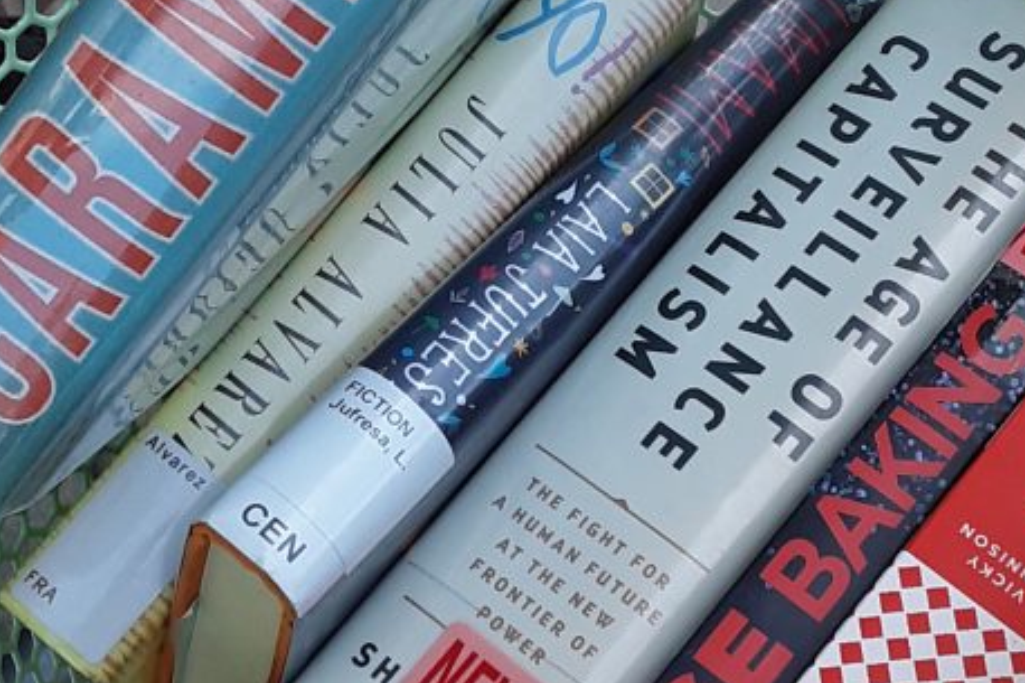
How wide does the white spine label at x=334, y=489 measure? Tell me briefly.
0.025 meters or so.
